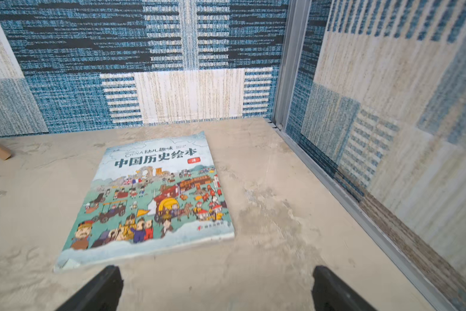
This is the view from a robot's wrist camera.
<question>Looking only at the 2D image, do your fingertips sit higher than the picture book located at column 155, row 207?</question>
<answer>No.</answer>
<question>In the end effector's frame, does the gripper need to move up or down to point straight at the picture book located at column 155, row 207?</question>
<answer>To aim directly at the picture book located at column 155, row 207, the end effector must shift, in its own frame, down.</answer>
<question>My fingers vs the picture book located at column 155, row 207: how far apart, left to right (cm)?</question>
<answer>8.5 cm left to line up with the picture book located at column 155, row 207.</answer>
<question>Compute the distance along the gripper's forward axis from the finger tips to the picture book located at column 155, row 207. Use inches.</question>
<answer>6.2 in.</answer>
